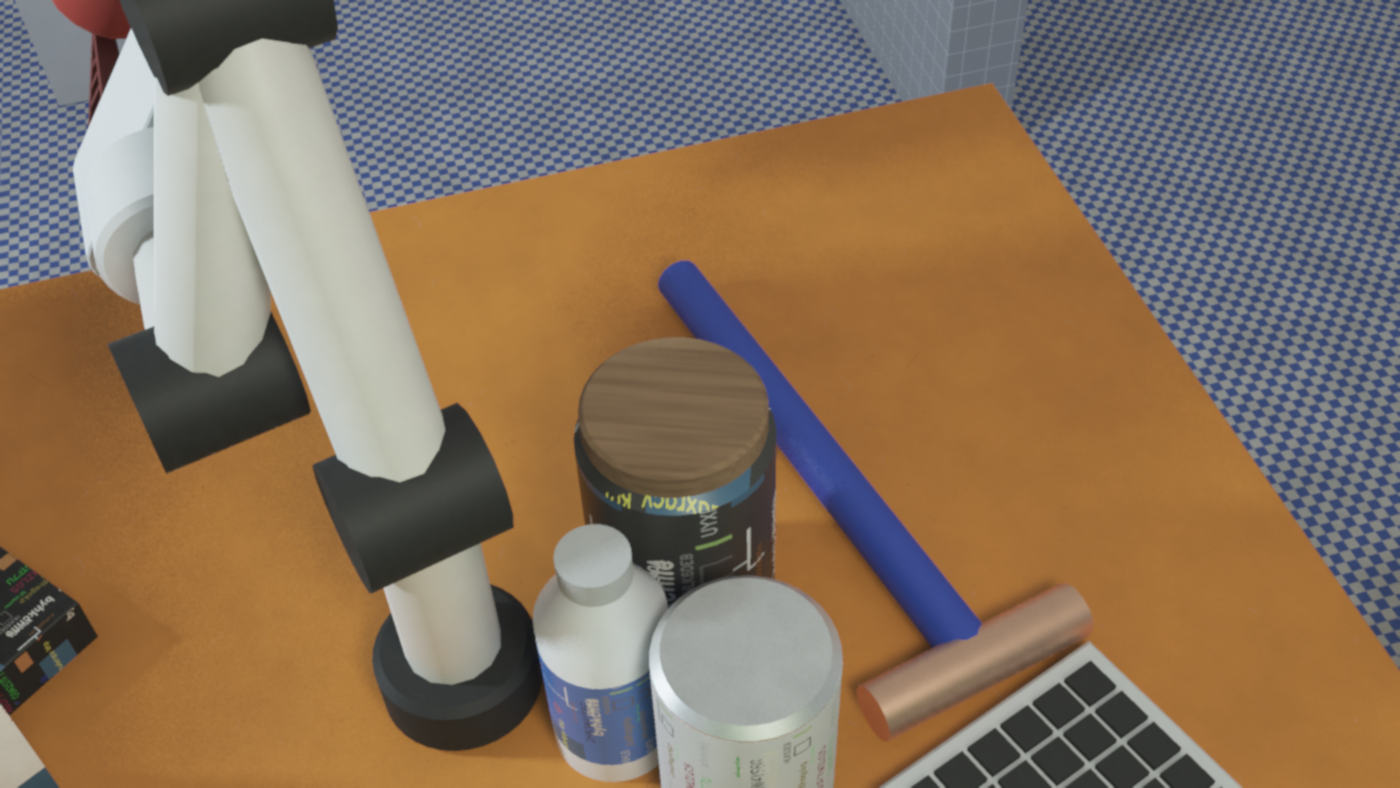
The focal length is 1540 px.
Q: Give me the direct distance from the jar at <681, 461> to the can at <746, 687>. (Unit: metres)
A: Roughly 0.093 metres.
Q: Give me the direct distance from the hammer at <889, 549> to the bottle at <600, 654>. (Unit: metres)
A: Roughly 0.177 metres.
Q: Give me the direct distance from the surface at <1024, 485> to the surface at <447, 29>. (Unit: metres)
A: Roughly 1.765 metres.
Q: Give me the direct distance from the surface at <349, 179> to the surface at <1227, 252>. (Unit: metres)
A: Roughly 1.633 metres.
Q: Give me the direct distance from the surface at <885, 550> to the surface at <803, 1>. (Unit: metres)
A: Roughly 1.777 metres.
